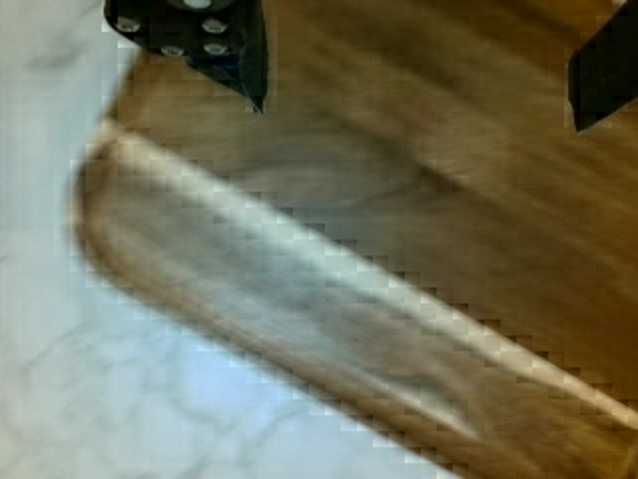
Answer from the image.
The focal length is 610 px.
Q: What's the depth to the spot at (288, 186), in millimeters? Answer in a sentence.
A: The camera is separated from the spot at (288, 186) by 370 mm.
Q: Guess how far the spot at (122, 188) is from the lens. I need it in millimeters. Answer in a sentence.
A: Along the camera's viewing axis, the spot at (122, 188) is 357 mm out.
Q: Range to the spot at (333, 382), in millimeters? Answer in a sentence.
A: The z-distance from the camera to the spot at (333, 382) is 378 mm.
